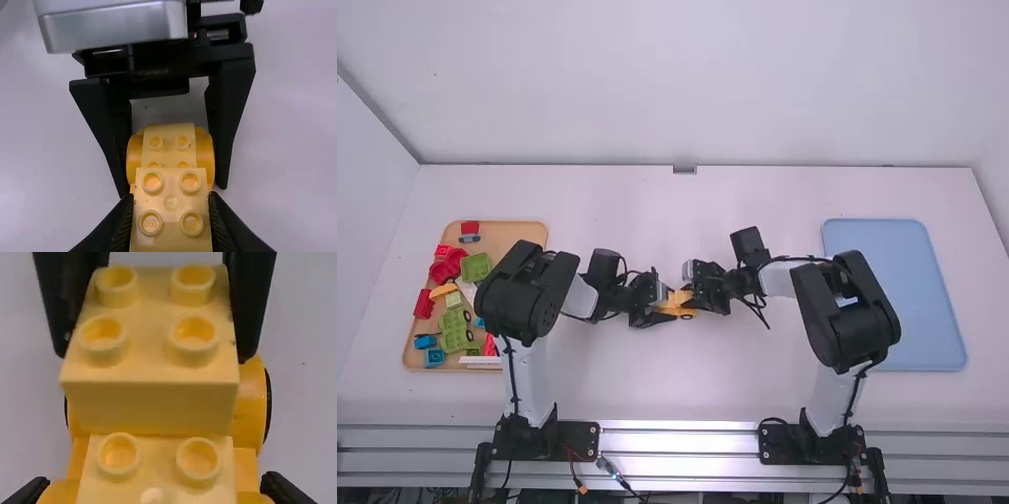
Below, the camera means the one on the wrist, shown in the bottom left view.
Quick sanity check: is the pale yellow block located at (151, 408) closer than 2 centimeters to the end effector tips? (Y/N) N
